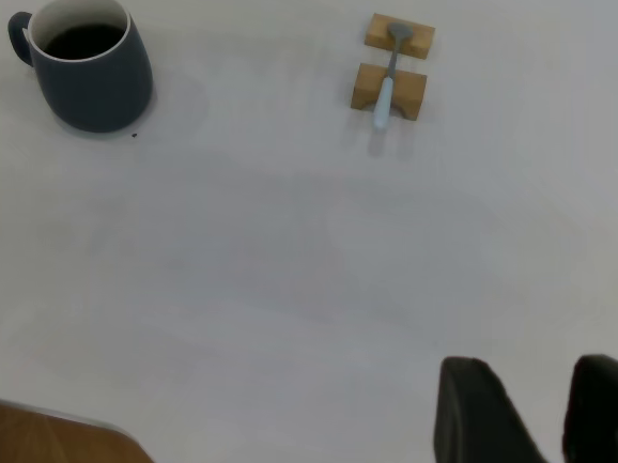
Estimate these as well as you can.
Operator: How far does the camera sit from the cup in centimeters?
Robot: Roughly 51 cm from the viewpoint.
Operator: Jaw opening for the cup in centimeters?
Robot: Approximately 9 cm.
Operator: Give me the depth of the spoon. [centimeters]
Robot: I'd estimate 55 cm.
